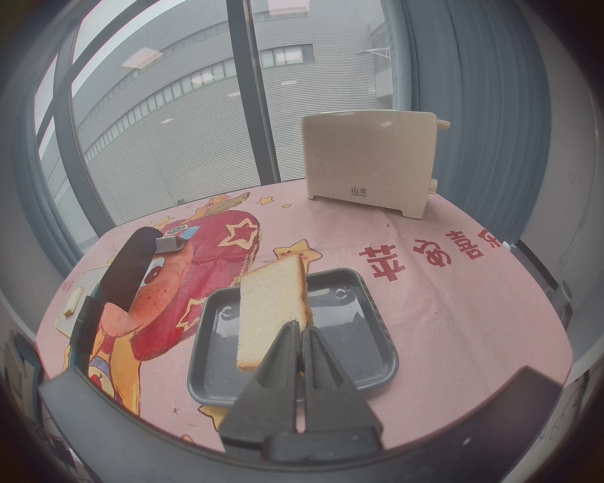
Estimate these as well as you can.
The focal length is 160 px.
Camera distance of the surface at (262, 201)? About 13.8 inches.
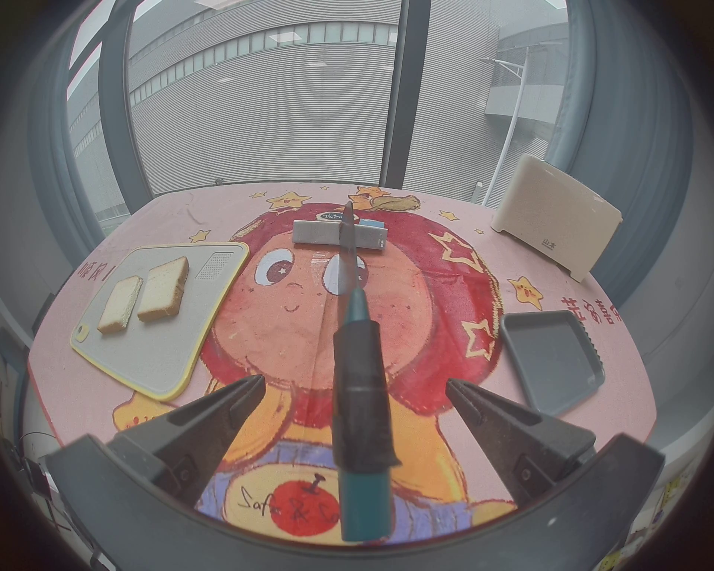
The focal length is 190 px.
Camera distance of the surface at (417, 269)? About 8.6 inches.
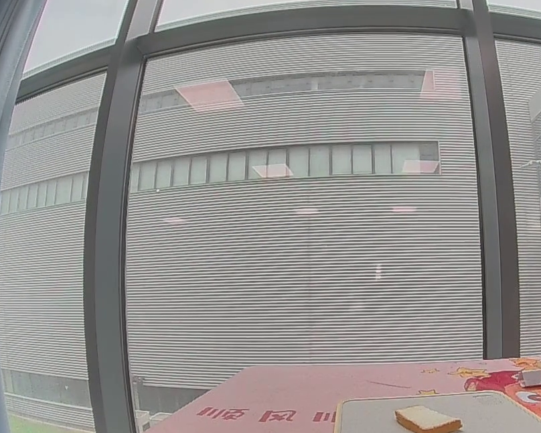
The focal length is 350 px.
Camera distance of the surface at (319, 125)? About 52.1 inches.
